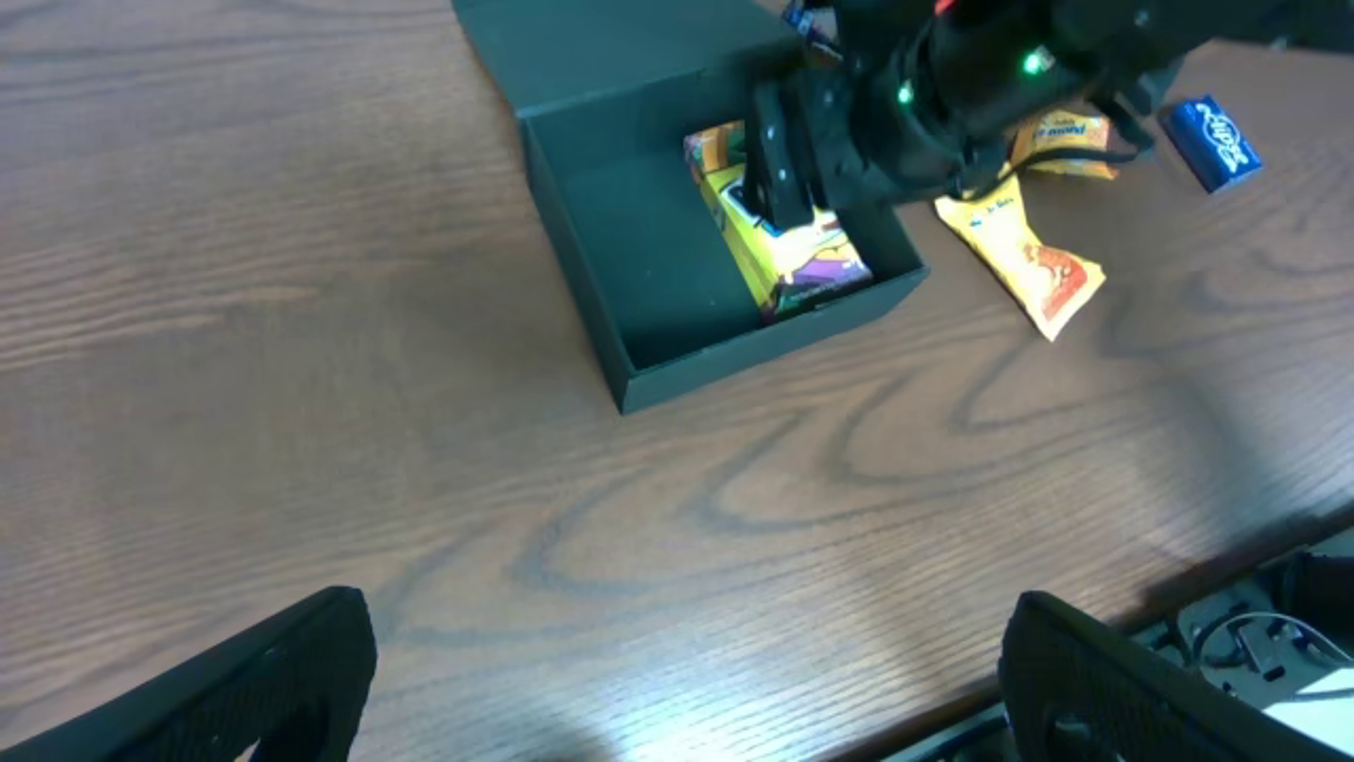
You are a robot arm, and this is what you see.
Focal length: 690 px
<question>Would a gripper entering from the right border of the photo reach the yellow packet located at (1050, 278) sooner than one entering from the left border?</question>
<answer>yes</answer>
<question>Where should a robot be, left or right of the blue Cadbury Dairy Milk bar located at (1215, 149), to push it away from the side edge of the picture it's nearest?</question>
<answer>right</answer>
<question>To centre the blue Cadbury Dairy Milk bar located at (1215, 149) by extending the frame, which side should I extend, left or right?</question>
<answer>right</answer>
